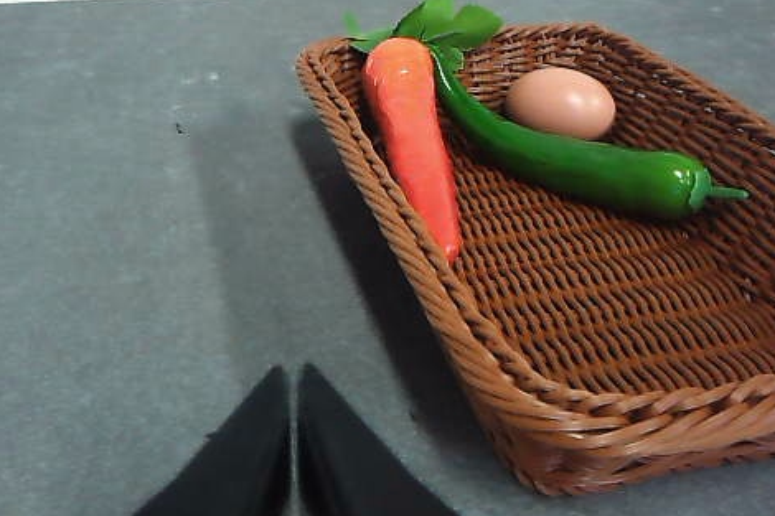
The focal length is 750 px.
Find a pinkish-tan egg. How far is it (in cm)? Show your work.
Position in the image: (563, 101)
Opposite edges: (508, 90), (614, 110)
Span in the image = √((614 − 508)² + (110 − 90)²) = 108 px
Actual span ≈ 5.8 cm
Distance from the camera = focal length × actual span ÷ span in the image = 750 × 5.8 ÷ 108 = 40.3 cm
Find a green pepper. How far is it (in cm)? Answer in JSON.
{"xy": [653, 183], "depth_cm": 34.0}
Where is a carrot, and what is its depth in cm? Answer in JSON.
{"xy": [401, 68], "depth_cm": 38.5}
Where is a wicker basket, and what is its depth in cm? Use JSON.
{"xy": [620, 348], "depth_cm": 29.1}
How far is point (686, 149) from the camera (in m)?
0.37
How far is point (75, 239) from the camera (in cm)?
37.1
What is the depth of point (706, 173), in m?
0.34
